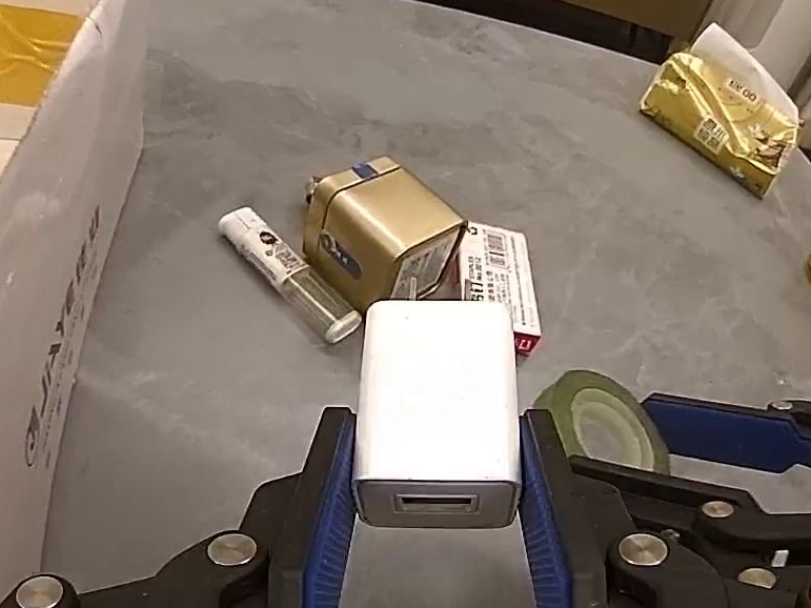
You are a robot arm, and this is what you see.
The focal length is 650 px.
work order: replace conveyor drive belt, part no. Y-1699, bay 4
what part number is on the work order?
Y-1699
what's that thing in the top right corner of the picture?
a gold pack of tissues
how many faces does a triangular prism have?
five faces
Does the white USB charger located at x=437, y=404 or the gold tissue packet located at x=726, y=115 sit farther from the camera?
The gold tissue packet
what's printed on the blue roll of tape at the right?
the tape roll is green, not blue
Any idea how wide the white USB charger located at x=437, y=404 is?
3.0 centimetres
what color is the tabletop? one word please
gray
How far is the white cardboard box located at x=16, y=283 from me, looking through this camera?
13.4 centimetres
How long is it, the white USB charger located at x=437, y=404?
4.5 centimetres
